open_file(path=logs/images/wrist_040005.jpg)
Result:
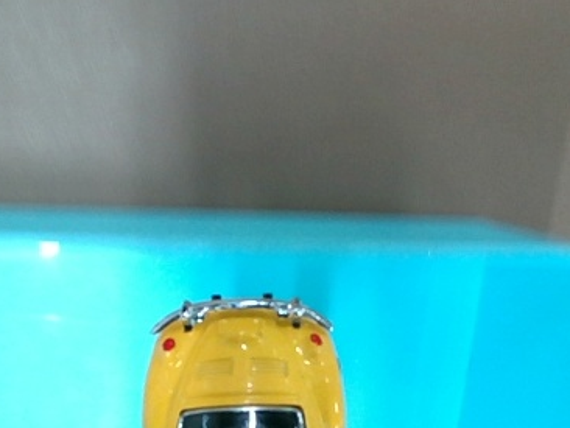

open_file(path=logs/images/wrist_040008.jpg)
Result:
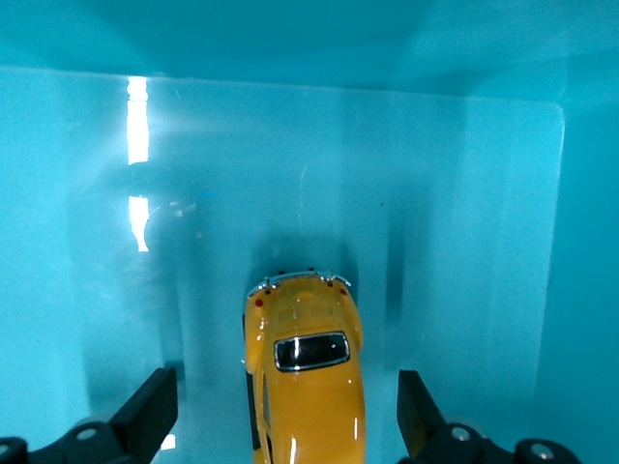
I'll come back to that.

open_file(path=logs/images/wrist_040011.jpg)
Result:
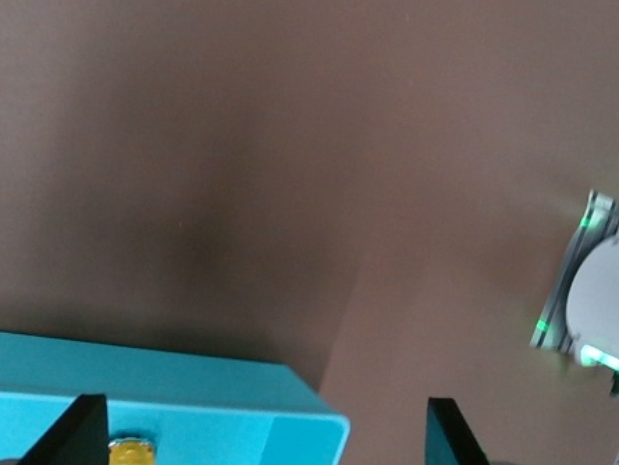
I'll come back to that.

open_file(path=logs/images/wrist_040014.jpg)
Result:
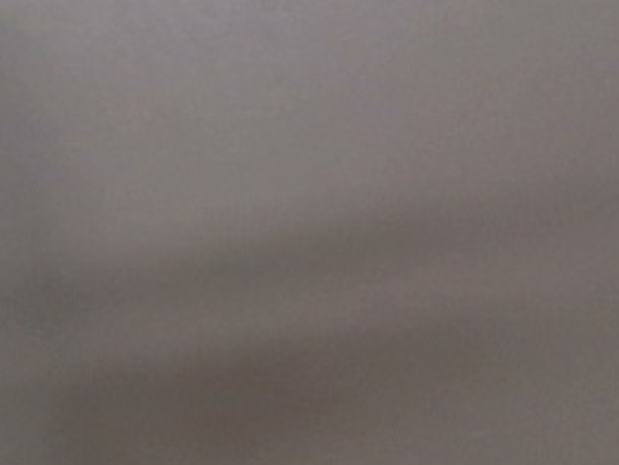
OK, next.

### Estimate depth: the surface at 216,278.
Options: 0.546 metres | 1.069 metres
0.546 metres

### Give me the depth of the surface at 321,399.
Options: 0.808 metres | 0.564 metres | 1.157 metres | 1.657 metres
0.564 metres

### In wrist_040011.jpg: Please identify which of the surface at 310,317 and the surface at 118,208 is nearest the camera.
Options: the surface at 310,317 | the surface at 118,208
the surface at 118,208

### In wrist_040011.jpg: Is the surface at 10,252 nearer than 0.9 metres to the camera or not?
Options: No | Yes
Yes

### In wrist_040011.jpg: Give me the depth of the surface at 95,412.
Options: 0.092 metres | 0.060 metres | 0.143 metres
0.143 metres

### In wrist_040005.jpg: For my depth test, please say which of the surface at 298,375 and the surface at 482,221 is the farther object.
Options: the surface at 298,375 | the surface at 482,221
the surface at 482,221

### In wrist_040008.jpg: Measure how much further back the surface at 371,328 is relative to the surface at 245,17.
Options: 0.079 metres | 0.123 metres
0.079 metres

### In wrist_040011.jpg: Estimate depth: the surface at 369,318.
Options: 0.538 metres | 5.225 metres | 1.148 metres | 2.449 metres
0.538 metres

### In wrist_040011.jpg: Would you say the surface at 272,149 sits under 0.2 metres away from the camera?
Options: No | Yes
No

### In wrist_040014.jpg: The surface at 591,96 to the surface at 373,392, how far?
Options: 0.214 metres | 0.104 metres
0.214 metres

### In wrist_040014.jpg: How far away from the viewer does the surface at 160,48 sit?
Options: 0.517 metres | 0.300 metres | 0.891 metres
0.517 metres

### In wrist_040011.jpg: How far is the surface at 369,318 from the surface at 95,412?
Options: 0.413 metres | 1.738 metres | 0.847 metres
0.413 metres

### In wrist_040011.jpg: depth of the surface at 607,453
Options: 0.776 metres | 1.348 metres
0.776 metres

